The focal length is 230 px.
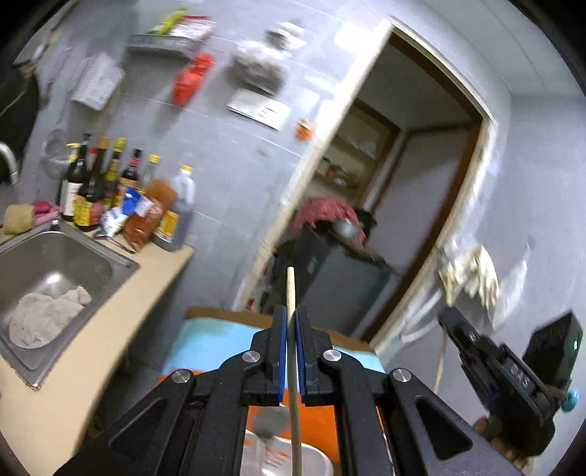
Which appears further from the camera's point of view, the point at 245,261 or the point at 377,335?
the point at 377,335

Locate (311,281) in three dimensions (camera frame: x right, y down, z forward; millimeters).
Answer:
(120, 144, 1243)

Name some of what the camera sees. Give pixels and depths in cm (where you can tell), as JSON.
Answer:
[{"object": "counter", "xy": [110, 311], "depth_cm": 31.4}, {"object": "steel sink", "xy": [55, 255]}, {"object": "grey rag", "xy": [44, 315]}, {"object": "thin wooden chopstick", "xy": [290, 289]}, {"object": "white container", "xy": [311, 463]}]

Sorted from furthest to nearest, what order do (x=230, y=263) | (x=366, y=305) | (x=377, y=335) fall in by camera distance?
(x=366, y=305)
(x=377, y=335)
(x=230, y=263)

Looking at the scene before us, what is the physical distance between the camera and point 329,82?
56.9 centimetres

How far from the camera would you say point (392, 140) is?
5.844ft

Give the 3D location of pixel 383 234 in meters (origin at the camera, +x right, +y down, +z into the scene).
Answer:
(0.722, -0.158, 1.624)

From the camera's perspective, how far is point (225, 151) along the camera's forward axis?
0.622 meters

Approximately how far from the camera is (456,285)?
2.381 feet

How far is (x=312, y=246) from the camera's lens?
4.591ft

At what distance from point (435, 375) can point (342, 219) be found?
3.656ft

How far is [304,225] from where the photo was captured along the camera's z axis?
1708mm

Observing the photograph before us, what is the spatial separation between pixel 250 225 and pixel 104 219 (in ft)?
1.566

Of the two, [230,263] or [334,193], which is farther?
[334,193]

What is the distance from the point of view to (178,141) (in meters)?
0.586

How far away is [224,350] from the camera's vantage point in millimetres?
383

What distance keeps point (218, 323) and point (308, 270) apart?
90.8 cm

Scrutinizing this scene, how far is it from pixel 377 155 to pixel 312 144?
1.553m
